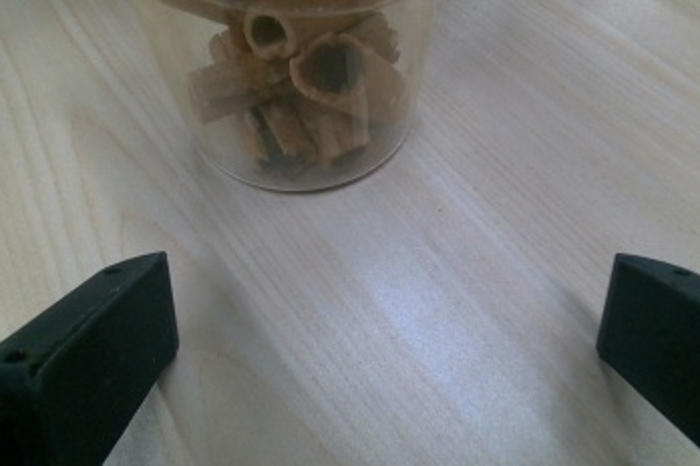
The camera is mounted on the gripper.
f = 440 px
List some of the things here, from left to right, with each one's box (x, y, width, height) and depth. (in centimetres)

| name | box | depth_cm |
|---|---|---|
| clear plastic container | [135, 0, 299, 191] | 9.2 |
| brown tube-shaped snack | [189, 52, 105, 71] | 9.1 |
| brown tube-shaped snack | [243, 10, 119, 50] | 8.3 |
| brown tube-shaped snack | [259, 98, 57, 65] | 10.1 |
| brown tube-shaped snack | [290, 34, 116, 89] | 8.9 |
| brown tube-shaped snack | [294, 96, 76, 71] | 10.0 |
| brown tube-shaped snack | [342, 12, 58, 52] | 8.5 |

